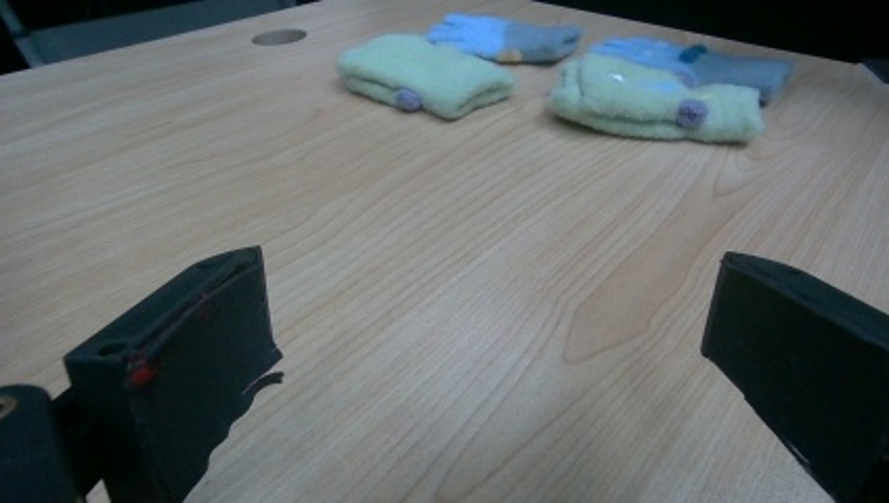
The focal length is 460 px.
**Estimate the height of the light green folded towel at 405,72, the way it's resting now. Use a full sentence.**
The light green folded towel at 405,72 stands 2.5cm high.

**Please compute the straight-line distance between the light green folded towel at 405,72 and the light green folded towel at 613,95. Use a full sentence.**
As the crow flies, the light green folded towel at 405,72 to the light green folded towel at 613,95 is 12.9cm.

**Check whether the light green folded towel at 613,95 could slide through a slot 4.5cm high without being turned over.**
yep

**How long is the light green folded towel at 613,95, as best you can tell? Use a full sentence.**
The longest visible dimension of the light green folded towel at 613,95 is 11.3cm.

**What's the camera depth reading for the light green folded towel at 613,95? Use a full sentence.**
The camera's distance to the light green folded towel at 613,95 comes out to 25.1cm.

